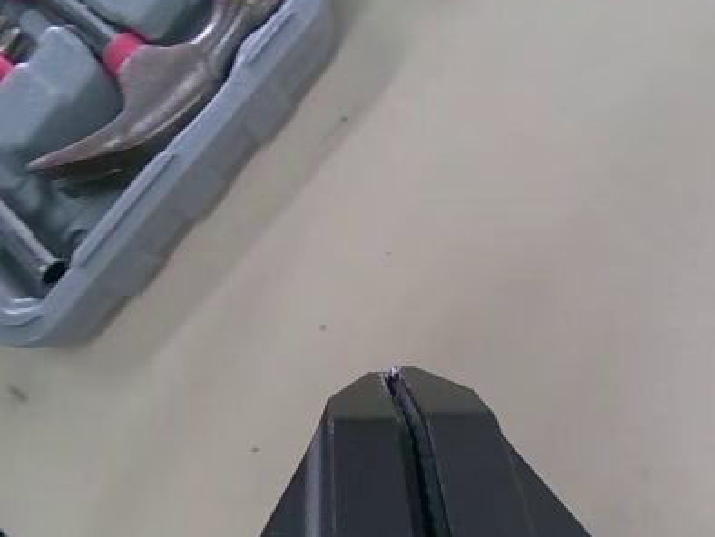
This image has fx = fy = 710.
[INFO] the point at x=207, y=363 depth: 179 millimeters.
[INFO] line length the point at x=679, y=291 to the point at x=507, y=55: 70 millimeters.
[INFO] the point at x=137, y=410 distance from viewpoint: 180 millimeters.
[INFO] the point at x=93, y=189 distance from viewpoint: 190 millimeters.
